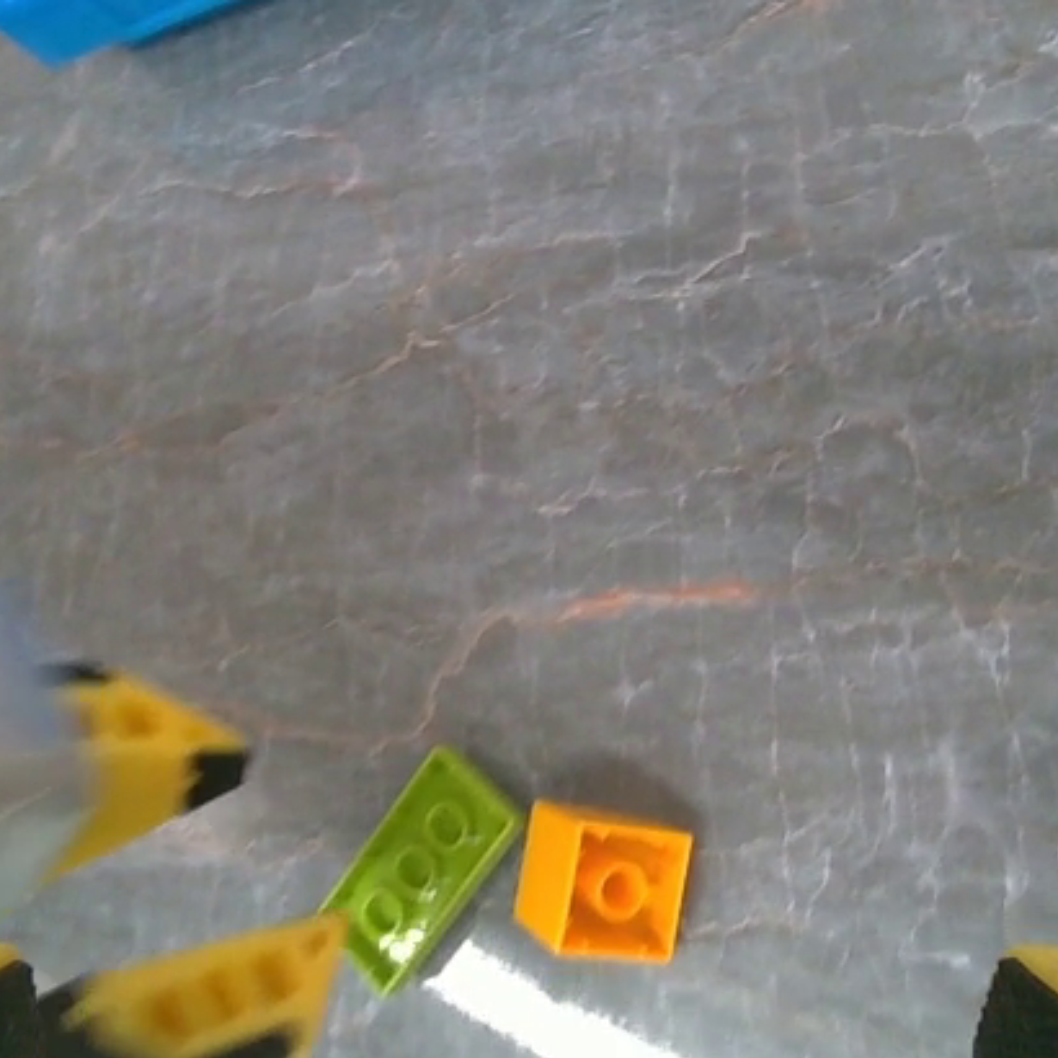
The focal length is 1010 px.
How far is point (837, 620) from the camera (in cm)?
24.7
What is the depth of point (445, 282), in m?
0.315
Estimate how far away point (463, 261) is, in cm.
31.2
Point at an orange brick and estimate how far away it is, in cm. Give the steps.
Position in the image: (599, 896)
Edges: (523, 873), (683, 900)
Span in the image = √((683 − 523)² + (900 − 873)²) = 162 px
Real span ≈ 4.0 cm
Depth = focal length × real span / span in the image = 1010 × 4.0 / 162 = 24.9 cm
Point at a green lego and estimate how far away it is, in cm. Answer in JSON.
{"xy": [450, 827], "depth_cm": 27.8}
